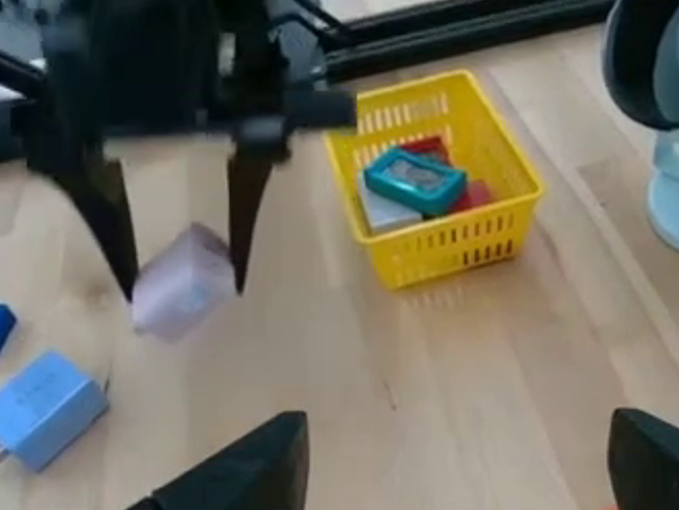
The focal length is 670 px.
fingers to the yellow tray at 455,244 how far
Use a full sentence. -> From the fingertips, the distance to the yellow tray at 455,244 comes to 11.6 in.
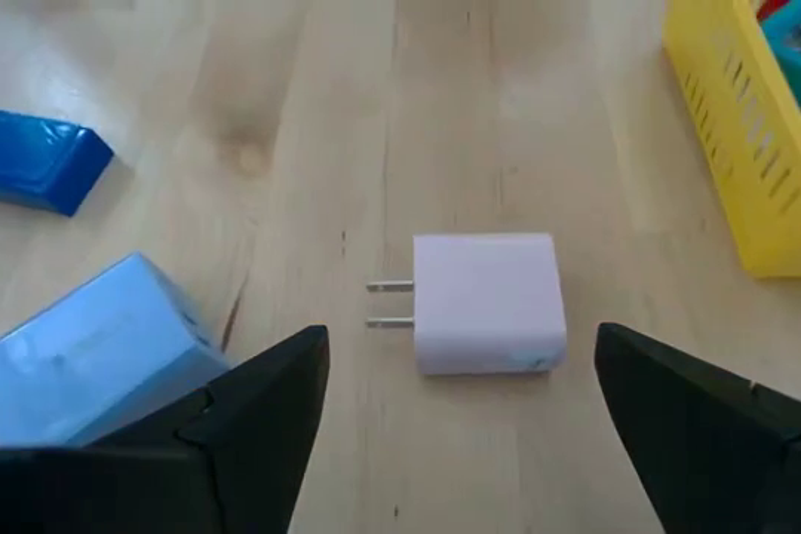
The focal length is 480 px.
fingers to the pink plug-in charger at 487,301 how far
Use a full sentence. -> From the fingertips, the distance to the pink plug-in charger at 487,301 comes to 1.1 in.
